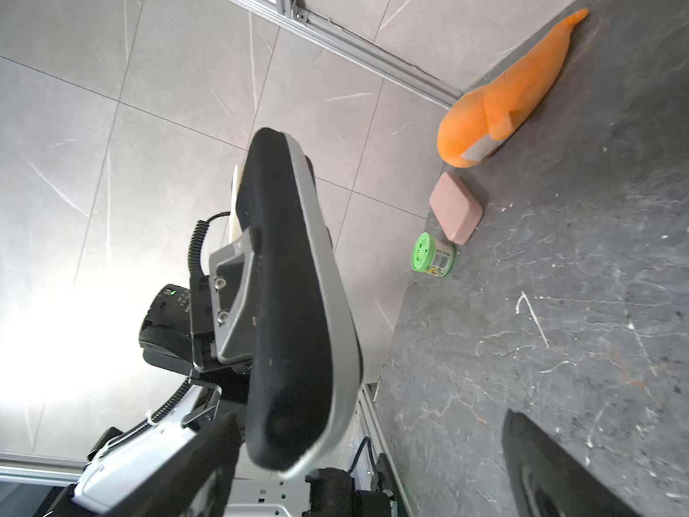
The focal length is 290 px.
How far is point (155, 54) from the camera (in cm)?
59.4
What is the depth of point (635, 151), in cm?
25.9
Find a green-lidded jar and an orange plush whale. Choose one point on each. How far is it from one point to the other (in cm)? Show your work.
Green-lidded jar: at (432, 259), depth ~ 49.4 cm
Orange plush whale: at (489, 112), depth ~ 39.8 cm
Gap across the image ~ 19.9 cm
Depth gap = 49.4 - 39.8 = 9.6 cm
Distance = sqrt(gap across the image**2 + depth gap**2) = sqrt(19.9**2 + 9.6**2) = 22.1 cm
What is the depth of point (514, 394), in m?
0.31
